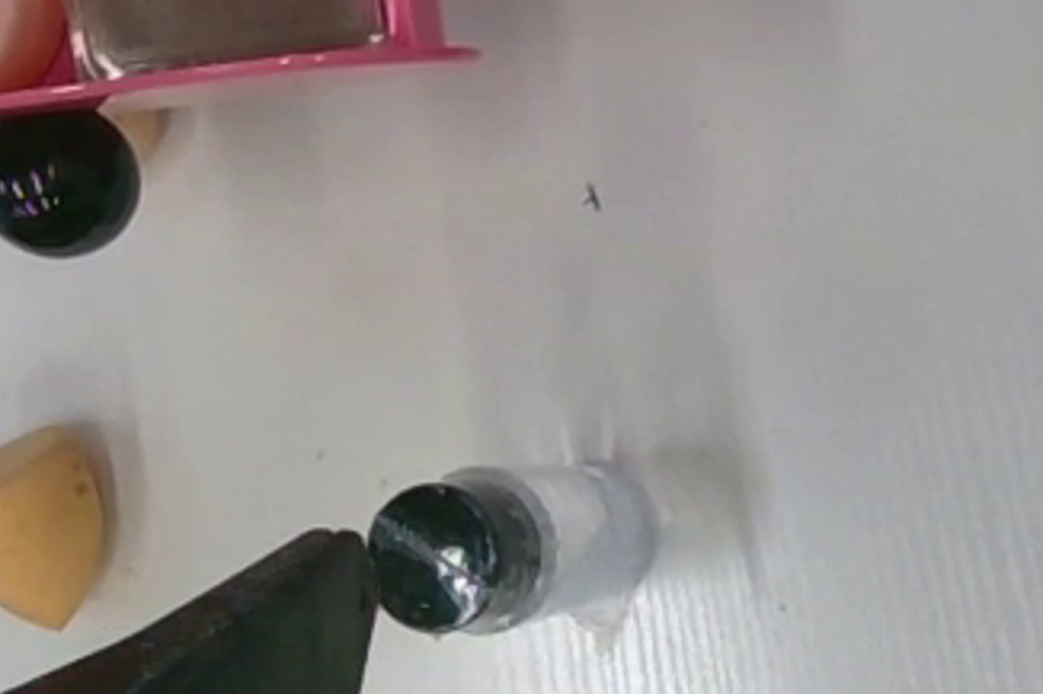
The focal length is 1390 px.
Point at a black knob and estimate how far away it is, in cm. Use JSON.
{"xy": [49, 158], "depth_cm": 25.9}
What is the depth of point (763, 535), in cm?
34.5
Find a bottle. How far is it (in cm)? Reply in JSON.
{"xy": [519, 542], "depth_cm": 27.5}
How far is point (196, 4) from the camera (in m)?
0.262
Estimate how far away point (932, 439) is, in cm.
33.5
